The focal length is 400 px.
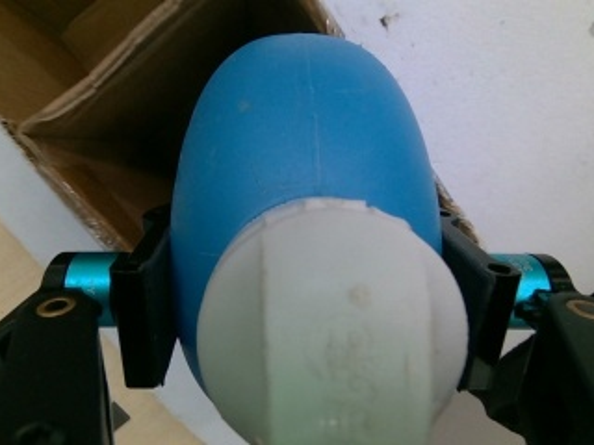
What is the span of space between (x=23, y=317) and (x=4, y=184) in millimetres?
279

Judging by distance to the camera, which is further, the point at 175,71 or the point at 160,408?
the point at 160,408

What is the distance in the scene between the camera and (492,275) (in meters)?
0.08

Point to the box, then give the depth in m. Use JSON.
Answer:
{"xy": [80, 112], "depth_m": 0.133}

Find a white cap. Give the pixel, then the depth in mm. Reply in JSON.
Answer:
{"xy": [331, 321], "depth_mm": 53}

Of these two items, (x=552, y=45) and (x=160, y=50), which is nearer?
(x=160, y=50)

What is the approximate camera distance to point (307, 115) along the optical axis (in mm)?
79

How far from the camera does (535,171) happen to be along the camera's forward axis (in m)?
0.31

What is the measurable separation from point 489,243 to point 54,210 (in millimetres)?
326

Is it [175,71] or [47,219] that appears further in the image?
[47,219]

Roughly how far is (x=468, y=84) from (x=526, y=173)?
78 millimetres

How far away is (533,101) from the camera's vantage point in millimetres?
300

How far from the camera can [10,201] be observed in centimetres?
28.2

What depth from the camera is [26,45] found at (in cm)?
18.9

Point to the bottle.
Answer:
[303, 158]

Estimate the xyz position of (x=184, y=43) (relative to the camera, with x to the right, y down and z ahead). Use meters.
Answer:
(-0.043, -0.069, 0.152)

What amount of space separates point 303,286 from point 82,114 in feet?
0.40

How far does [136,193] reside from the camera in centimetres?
17.9

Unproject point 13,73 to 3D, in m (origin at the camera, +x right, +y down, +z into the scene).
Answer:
(-0.114, -0.060, 0.151)

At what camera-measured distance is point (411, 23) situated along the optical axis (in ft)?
0.93
